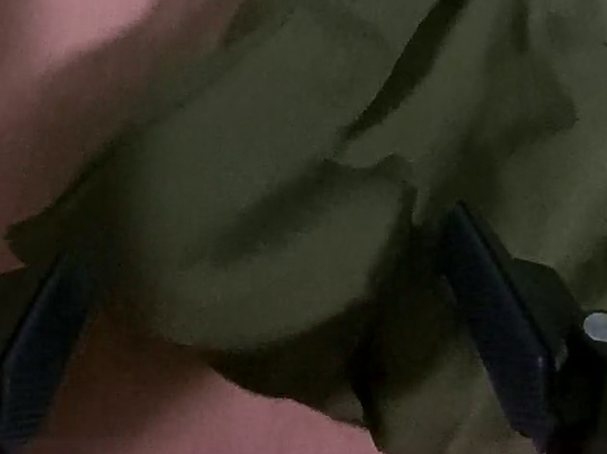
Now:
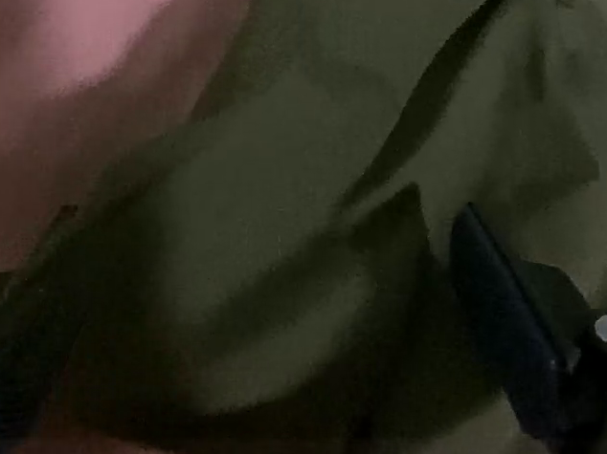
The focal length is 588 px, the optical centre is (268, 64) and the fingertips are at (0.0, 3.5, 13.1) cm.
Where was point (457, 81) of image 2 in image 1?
[447, 34]
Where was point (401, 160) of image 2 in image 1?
[394, 104]
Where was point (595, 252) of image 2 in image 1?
[585, 195]
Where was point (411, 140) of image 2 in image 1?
[411, 85]
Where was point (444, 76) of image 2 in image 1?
[436, 31]
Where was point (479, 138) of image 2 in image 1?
[467, 86]
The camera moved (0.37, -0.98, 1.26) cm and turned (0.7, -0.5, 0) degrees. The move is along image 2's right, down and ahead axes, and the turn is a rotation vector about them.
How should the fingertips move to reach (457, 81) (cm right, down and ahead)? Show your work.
Match in image 1: (447, 34)
Lens distortion: small
Without the rotation = (447, 34) rotated by (-0.7, 0.5, 0) degrees = (453, 41)
Disparity in y = 41 − 81 = -40 px
Pixels from centre = 41 − 64 = -23 px
Depth = (focal length × move down − pixels from centre × move ahead) / disparity = (588 × (-0.98) − (-23) × 1.26) / (-40) = (-576.24 − (-28.98)) / (-40) = -547.26 / (-40) = 13.7 cm
Right of the camera ≈ 4.6 cm
Down from the camera ≈ 0.4 cm
From the fingertips = (right, down, depth) − fingertips = (4.6, 0.4, 13.7) − (0.0, 3.5, 13.1) = (4.6, -3.1, 0.6) cm
Between the fingers? no
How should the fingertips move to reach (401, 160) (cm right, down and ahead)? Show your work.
Match in image 1: (394, 104)
Lens distortion: small
Without the rotation = (394, 104) rotated by (-0.7, 0.5, 0) degrees = (399, 111)
Disparity in y = 111 − 160 = -49 px
Pixels from centre = 111 − 64 = 47 px
Depth = (focal length × move down − pixels from centre × move ahead) / disparity = (588 × (-0.98) − 47 × 1.26) / (-49) = (-576.24 − 59.22) / (-49) = -635.46 / (-49) = 13.0 cm
Right of the camera = (x − centre x) × depth / focal length = (401 − 268) × 13.0 / 588 = 2.9 cm
Down from the camera = (y − centre y) × depth / focal length = (160 − 64) × 13.0 / 588 = 2.1 cm
From the fingertips = (right, down, depth) − fingertips = (2.9, 2.1, 13.0) − (0.0, 3.5, 13.1) = (2.9, -1.4, -0.1) cm
Between the fingers? maybe
